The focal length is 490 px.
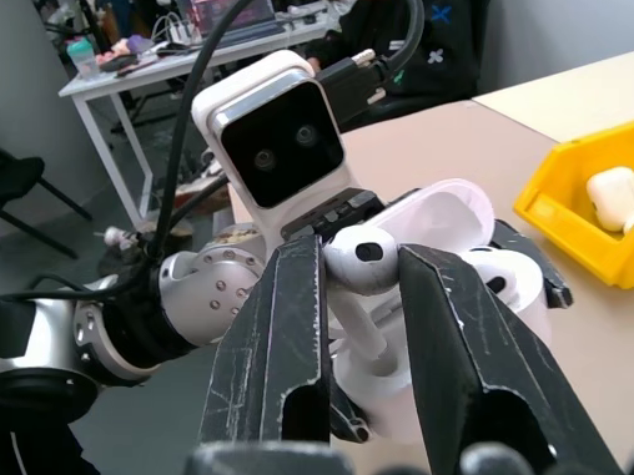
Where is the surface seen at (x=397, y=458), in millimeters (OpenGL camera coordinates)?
(47, -129, -289)

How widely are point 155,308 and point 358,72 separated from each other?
16.7cm

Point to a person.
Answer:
(454, 31)

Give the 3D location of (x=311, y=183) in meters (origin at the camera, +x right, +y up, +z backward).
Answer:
(-0.002, 0.020, -0.188)

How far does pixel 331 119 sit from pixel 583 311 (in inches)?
10.30

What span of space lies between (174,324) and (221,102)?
145mm

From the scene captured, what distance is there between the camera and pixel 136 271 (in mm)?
270

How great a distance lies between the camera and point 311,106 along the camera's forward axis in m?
0.173

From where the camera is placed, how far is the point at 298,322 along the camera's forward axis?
6.8 centimetres

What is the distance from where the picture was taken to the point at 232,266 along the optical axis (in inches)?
10.16

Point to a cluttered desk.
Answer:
(184, 46)

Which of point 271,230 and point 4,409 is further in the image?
point 4,409

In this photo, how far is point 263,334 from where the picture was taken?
0.067 meters

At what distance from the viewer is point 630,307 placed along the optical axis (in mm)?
335

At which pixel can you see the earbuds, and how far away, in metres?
[362,258], 0.098 metres

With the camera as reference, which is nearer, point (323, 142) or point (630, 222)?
point (323, 142)

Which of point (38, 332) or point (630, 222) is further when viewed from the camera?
point (630, 222)

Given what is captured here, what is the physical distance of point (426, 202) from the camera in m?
0.148

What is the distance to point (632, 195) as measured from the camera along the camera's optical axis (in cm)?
36.9

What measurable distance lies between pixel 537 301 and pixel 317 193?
0.307 feet
